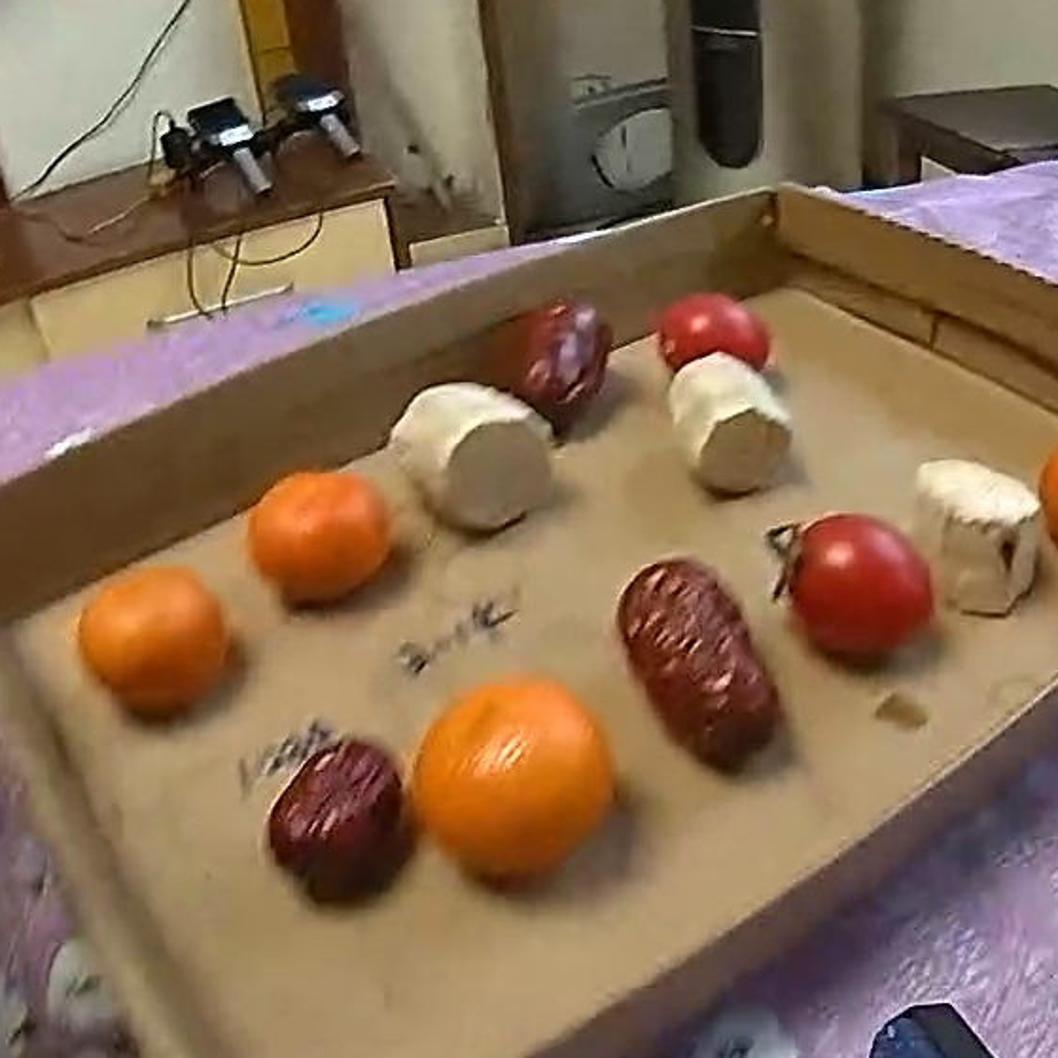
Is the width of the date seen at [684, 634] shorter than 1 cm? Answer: No
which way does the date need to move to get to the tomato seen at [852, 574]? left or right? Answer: right
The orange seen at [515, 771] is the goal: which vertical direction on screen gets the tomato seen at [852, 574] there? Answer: down
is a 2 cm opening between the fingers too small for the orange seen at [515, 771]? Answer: Yes
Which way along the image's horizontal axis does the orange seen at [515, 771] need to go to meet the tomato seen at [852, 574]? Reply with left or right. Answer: right
